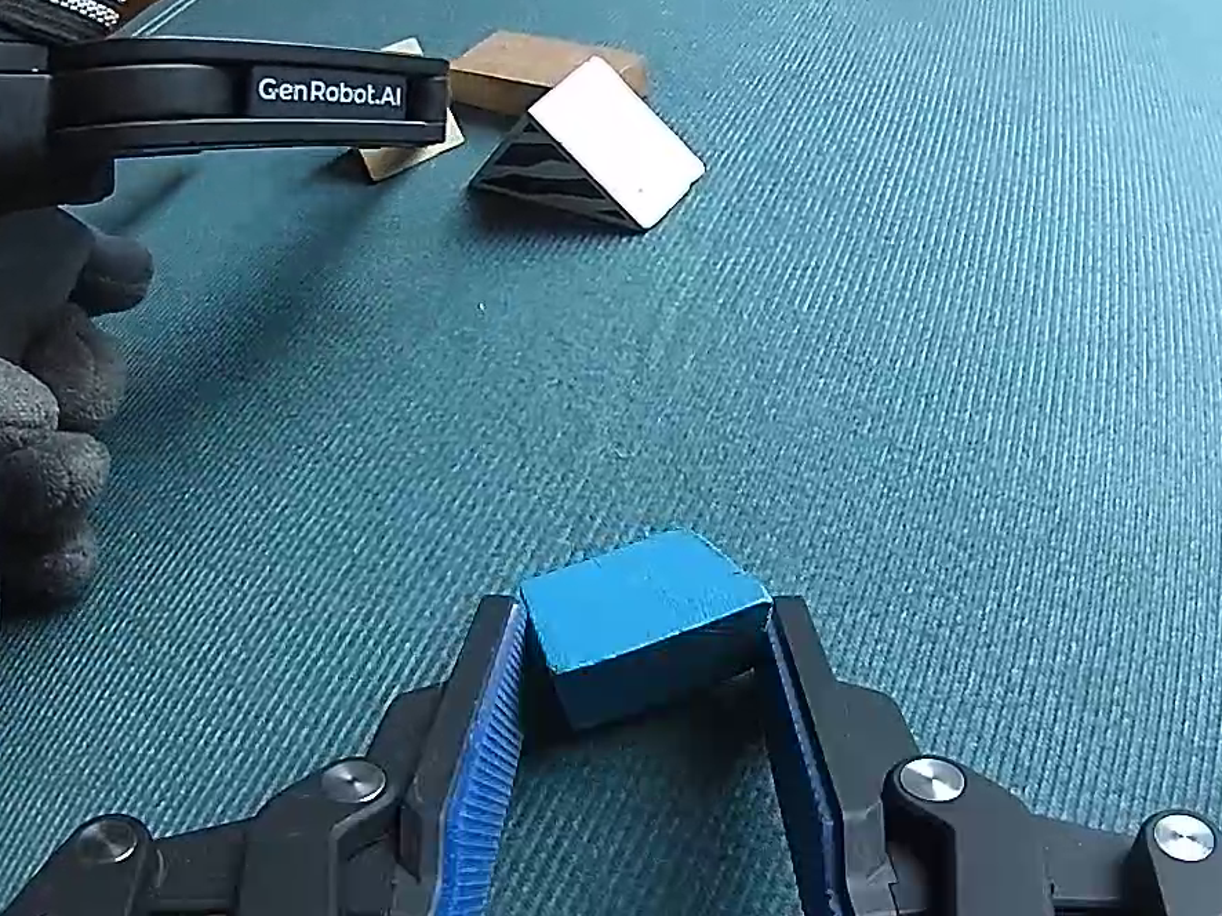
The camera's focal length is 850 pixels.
Input: Moving the blue block located at <633, 626> and the brown rectangular block located at <504, 73> only sideways so that one eclipses the other as seen from the camera, which gets eclipsed, the blue block located at <633, 626> or the brown rectangular block located at <504, 73>?
Output: the brown rectangular block
Input: Which of the blue block located at <633, 626> or the brown rectangular block located at <504, 73> would a ball rolled straight from the camera at constant speed hit first, if aimed at each in turn?
Output: the blue block
